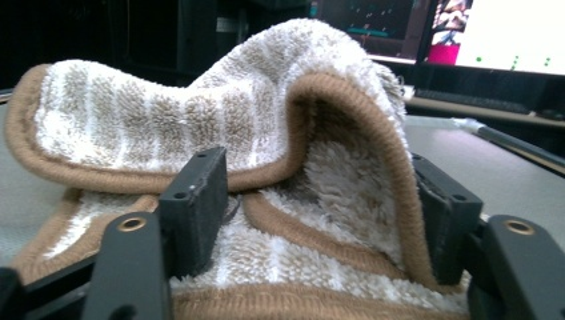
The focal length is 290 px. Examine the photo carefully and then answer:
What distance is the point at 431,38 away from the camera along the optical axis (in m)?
1.37

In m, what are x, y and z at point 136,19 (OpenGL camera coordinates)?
(-0.661, 0.640, -1.309)

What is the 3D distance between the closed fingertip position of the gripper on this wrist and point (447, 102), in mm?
1279

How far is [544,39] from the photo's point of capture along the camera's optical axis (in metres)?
1.16

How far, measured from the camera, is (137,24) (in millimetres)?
1316

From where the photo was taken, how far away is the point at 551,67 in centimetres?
116.6

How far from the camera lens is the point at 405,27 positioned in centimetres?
139.7

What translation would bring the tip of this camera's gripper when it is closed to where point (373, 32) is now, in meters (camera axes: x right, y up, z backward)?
(0.447, 0.638, -1.319)

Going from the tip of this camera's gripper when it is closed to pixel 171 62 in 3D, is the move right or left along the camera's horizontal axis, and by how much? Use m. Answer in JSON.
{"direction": "left", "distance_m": 0.527}

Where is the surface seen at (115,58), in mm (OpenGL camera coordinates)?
(-767, 469, -1324)

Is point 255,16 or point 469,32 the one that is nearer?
point 469,32

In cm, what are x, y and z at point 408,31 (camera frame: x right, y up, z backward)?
(61.5, 62.6, -140.0)

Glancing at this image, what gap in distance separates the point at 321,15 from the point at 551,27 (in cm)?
93.4

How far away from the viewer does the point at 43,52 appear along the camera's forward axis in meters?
1.15

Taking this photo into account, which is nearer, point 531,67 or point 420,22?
point 531,67

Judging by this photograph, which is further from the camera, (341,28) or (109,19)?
(341,28)

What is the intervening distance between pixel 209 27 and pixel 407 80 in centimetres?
103.7

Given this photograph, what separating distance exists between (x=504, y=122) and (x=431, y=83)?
0.52 m

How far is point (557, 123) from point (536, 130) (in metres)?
0.08

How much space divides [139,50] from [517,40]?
1664 mm

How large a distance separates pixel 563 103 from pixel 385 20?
3.419 ft

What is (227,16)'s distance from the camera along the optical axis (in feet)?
5.97

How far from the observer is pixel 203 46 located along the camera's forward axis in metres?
1.47

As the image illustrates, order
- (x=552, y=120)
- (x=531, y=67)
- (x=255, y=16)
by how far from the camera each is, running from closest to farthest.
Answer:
(x=552, y=120) → (x=531, y=67) → (x=255, y=16)

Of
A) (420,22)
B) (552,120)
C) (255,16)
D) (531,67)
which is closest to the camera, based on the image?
(552,120)

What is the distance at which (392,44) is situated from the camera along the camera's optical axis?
1435 mm
